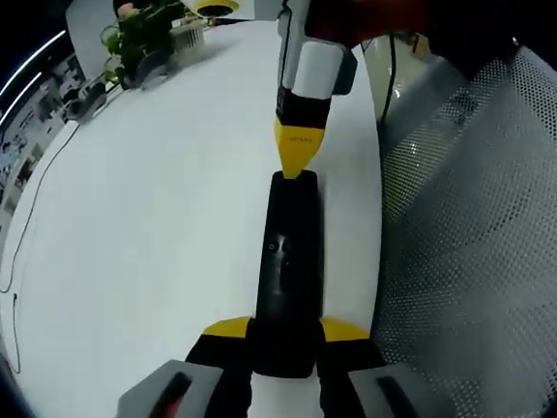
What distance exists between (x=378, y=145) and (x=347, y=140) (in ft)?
0.114

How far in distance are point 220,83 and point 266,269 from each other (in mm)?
325

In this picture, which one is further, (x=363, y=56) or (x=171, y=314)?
(x=363, y=56)

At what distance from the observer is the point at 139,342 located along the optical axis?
11.0 cm

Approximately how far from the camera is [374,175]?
17.2 cm

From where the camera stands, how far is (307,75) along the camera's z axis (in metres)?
0.083

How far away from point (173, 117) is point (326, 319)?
12.20 inches

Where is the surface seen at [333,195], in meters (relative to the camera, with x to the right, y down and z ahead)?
(0.045, -0.011, 0.165)

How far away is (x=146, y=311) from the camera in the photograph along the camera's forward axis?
12.4 centimetres

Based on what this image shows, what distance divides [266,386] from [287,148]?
0.158 meters

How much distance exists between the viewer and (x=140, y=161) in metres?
0.211

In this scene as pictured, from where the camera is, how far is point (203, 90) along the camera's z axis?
29.0 centimetres

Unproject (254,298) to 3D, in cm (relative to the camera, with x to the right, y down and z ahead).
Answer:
(-1.7, 6.1, 12.9)

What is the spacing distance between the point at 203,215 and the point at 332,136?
0.493ft

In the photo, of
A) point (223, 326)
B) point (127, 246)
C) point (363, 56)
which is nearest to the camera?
point (223, 326)

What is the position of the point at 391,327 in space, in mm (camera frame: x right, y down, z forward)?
(78, 82, 108)

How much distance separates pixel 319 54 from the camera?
0.073 meters

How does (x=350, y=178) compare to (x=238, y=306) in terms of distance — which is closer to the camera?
(x=238, y=306)

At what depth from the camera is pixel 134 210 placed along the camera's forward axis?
17.3 centimetres

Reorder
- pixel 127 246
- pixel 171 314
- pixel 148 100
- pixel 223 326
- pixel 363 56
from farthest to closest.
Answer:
pixel 363 56 → pixel 148 100 → pixel 127 246 → pixel 171 314 → pixel 223 326

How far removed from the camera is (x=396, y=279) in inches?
4.94

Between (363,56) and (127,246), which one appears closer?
(127,246)

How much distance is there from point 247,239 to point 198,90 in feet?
0.963
